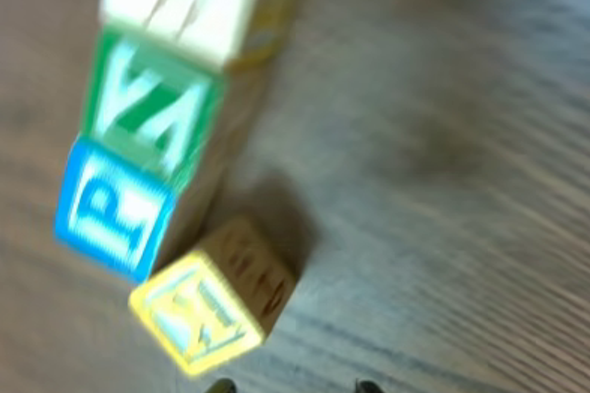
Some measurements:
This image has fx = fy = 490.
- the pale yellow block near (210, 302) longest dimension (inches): 1.6
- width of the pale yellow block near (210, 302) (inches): 1.1
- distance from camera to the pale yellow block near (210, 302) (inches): 4.9
